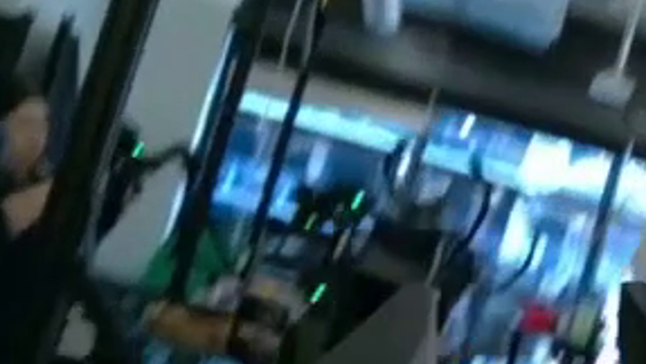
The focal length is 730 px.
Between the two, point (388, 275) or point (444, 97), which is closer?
point (388, 275)

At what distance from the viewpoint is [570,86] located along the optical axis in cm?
420.8

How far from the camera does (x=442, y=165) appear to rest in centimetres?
424.8

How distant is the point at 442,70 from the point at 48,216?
3.757 metres

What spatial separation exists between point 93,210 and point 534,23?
391.6 centimetres

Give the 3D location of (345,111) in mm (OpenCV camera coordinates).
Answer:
(145, -412, 4342)

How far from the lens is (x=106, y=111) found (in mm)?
771

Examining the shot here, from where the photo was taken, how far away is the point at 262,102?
417.2 cm

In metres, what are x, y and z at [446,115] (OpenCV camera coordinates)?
(0.732, -0.392, 4.282)

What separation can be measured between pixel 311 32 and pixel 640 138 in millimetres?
2008

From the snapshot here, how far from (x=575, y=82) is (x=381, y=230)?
12.902 feet

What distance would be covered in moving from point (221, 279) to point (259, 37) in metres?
2.010

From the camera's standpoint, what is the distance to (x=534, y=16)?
13.939ft

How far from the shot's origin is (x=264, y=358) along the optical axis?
0.542 metres

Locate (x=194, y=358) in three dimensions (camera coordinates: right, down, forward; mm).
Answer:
(-285, 406, 1767)

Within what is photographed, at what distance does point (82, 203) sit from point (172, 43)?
312.2 cm

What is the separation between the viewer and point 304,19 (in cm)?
420.9

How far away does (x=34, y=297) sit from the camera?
76.9 cm

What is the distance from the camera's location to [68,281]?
30.44 inches
